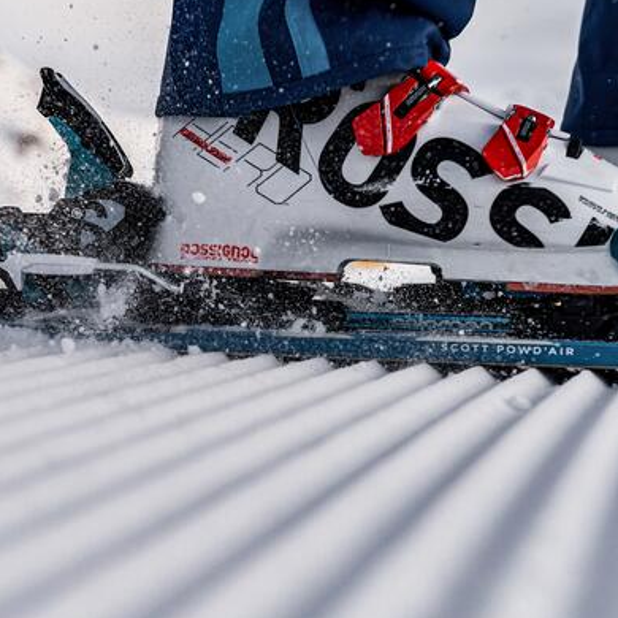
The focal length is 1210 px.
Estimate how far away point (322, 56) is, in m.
0.75
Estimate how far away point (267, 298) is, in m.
0.78
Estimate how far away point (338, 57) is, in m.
0.75
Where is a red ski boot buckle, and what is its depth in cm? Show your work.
Location: (404, 110)
Endpoints: (358, 148), (449, 72)
Span in pixels = √((449 − 358)² + (148 − 72)²) = 119 px
Physical span ≈ 7.3 cm
Distance = focal length × physical span ÷ span in pixels = 1210 × 7.3 ÷ 119 = 74.2 cm
